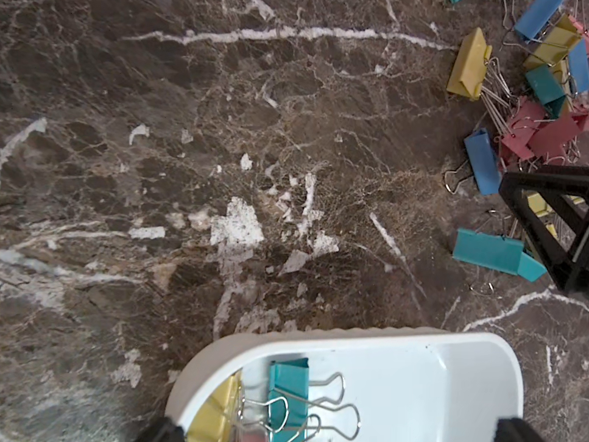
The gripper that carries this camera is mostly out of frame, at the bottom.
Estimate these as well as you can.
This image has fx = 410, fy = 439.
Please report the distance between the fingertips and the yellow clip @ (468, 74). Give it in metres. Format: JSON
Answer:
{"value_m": 0.306}
